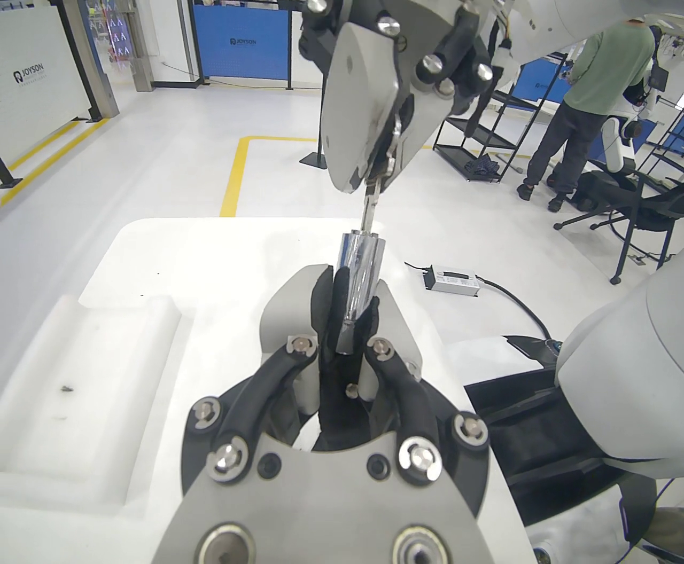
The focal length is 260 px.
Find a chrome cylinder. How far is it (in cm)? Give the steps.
Position in the image: (362, 251)
Edge pixels: (342, 353), (365, 233)
Size in pixels = sqrt((365 - 342)^2 + (353 - 233)^2) = 122 px
Actual size: about 5.3 cm
Distance = focal length * actual size / size in pixels = 260 * 5.3 / 122 = 11.3 cm
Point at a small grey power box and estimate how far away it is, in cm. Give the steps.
Position in the image: (442, 279)
Edge pixels: (423, 276), (479, 284)
Size in pixels = sqrt((479 - 423)^2 + (284 - 276)^2) = 57 px
Actual size: about 29.6 cm
Distance = focal length * actual size / size in pixels = 260 * 29.6 / 57 = 135.0 cm
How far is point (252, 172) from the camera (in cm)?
209.4
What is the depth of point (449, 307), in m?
1.324
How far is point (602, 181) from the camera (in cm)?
207.4
